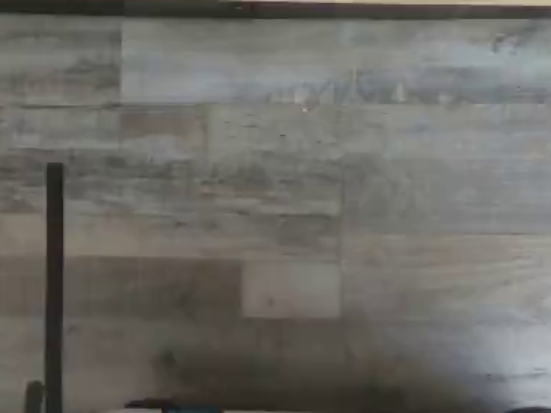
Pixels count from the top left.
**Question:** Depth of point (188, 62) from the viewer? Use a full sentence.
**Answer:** Seen from the camera, point (188, 62) lies at a depth of 981 mm.

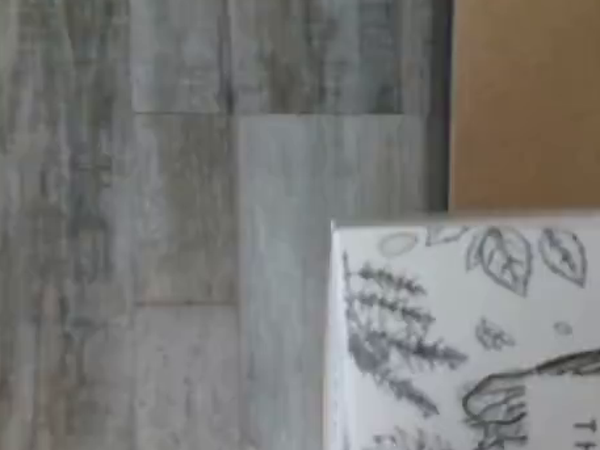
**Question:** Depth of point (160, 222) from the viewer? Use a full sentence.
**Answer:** Seen from the camera, point (160, 222) lies at a depth of 401 mm.

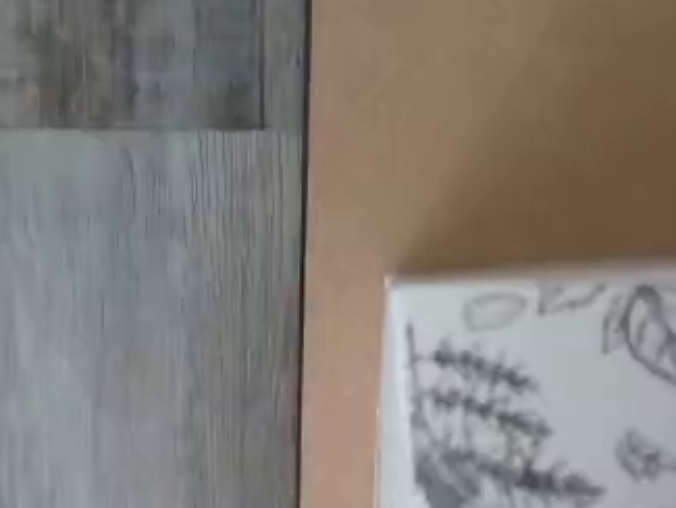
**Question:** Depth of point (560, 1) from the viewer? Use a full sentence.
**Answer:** Seen from the camera, point (560, 1) lies at a depth of 290 mm.

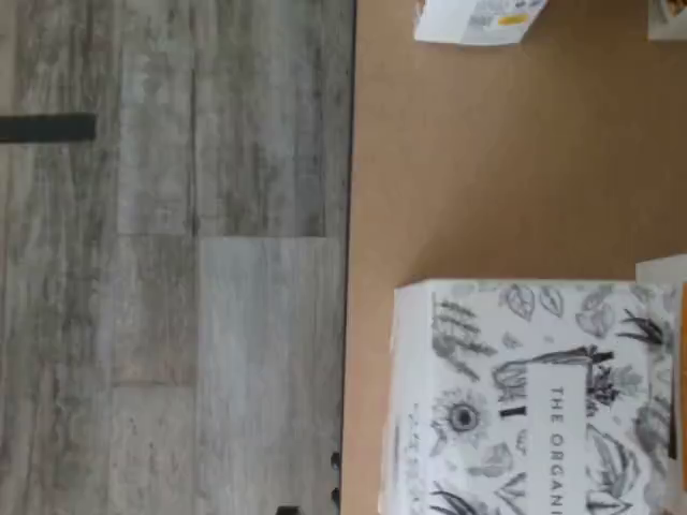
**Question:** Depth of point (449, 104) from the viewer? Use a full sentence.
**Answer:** Seen from the camera, point (449, 104) lies at a depth of 352 mm.

